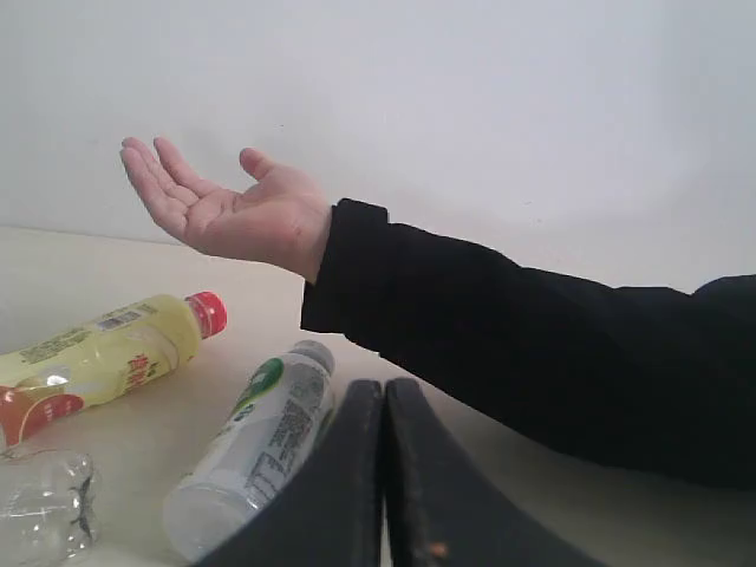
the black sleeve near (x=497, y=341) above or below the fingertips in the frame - above
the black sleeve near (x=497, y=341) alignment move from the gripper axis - 0.07 m right; 0.09 m down
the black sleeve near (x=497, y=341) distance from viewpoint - 0.33 m
